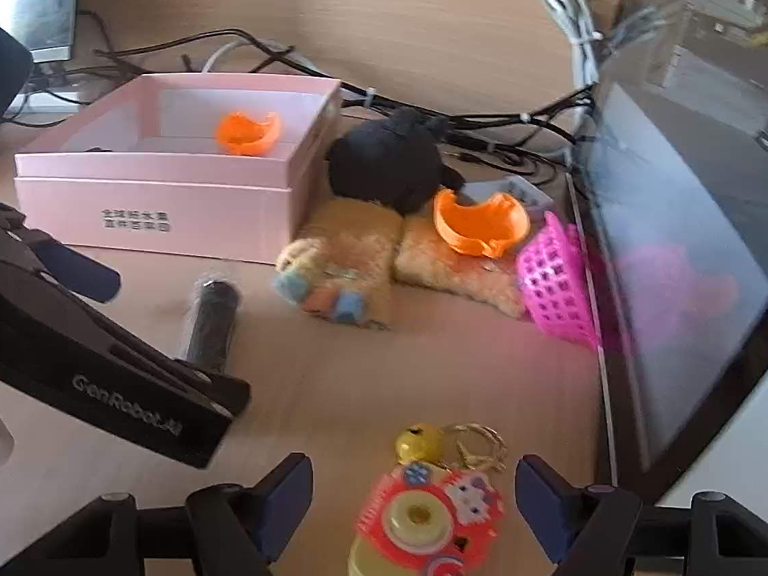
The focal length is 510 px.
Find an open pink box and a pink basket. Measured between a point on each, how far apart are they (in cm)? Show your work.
Open pink box: at (159, 204), depth ≈ 26.3 cm
Pink basket: at (560, 286), depth ≈ 24.9 cm
Offset in the image plane ≈ 22.9 cm
Depth offset = 26.3 - 24.9 = 1.4 cm
Total distance = √(offset in the image plane² + depth offset²) = √(22.9² + 1.4²) = 22.9 cm
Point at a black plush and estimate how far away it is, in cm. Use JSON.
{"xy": [387, 167], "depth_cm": 30.3}
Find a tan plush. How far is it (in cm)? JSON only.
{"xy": [336, 265], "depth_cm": 27.6}
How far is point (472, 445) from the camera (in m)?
0.222
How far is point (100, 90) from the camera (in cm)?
48.8
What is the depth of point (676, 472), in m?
0.143
